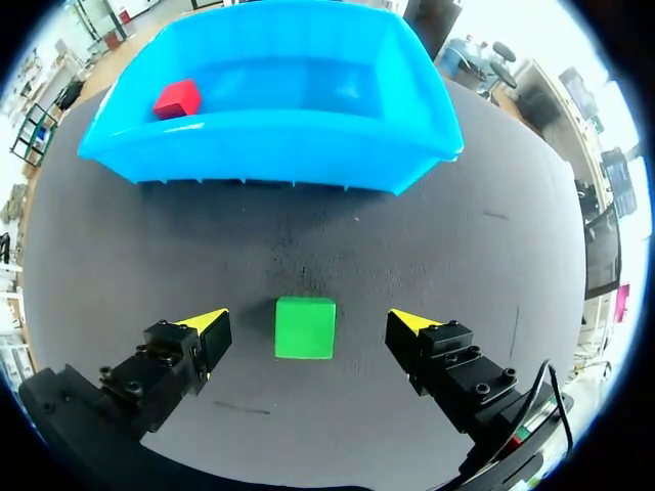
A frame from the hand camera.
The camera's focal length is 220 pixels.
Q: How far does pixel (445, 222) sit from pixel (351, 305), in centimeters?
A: 10 cm
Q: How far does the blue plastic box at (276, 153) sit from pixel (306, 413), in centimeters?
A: 17 cm
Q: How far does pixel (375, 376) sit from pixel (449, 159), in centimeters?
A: 14 cm
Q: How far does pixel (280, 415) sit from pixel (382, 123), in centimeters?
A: 18 cm
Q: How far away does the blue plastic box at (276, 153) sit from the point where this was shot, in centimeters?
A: 10 cm
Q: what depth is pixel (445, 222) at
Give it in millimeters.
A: 145 mm
